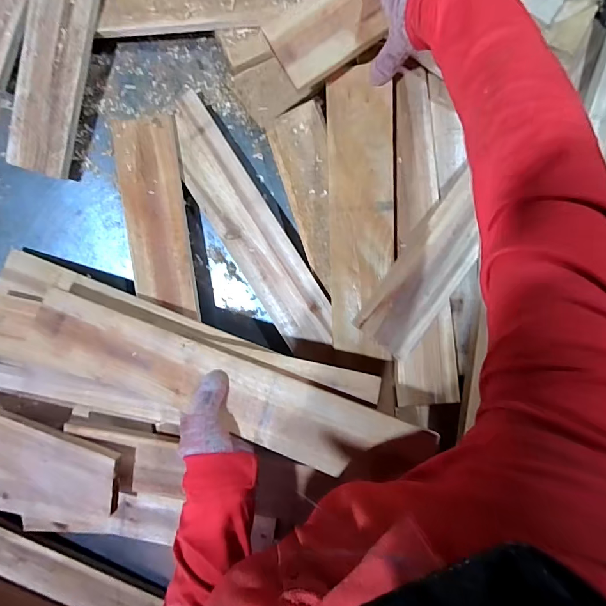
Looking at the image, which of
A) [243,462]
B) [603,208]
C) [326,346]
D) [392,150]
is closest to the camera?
[603,208]

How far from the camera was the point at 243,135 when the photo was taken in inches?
20.10

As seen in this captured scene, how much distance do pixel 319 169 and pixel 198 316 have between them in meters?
0.252

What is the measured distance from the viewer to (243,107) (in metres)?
0.498

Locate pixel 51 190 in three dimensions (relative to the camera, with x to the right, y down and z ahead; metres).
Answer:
(-0.362, -0.162, 0.526)

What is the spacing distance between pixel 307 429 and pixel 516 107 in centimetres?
34.2

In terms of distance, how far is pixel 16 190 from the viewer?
0.532 m

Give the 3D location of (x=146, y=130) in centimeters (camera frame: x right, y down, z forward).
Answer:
(-20.7, -22.8, 48.3)

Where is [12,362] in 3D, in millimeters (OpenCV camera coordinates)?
(-394, 80, 496)

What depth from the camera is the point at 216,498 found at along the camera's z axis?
358 millimetres

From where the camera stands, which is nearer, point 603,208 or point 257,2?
point 603,208

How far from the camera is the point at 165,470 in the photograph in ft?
1.604

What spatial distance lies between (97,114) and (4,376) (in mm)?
389

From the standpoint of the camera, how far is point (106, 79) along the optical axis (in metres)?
0.508

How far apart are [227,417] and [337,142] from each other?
0.349 metres

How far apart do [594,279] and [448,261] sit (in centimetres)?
23.2

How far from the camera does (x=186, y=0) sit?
46.1cm

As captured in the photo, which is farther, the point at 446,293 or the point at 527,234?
the point at 446,293

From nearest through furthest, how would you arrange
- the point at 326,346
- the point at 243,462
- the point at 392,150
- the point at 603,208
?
the point at 603,208 → the point at 243,462 → the point at 392,150 → the point at 326,346

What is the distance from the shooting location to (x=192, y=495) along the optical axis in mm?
365

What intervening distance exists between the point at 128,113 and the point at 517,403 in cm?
57.6

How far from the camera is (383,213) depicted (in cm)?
44.5

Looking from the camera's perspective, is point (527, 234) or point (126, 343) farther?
point (126, 343)
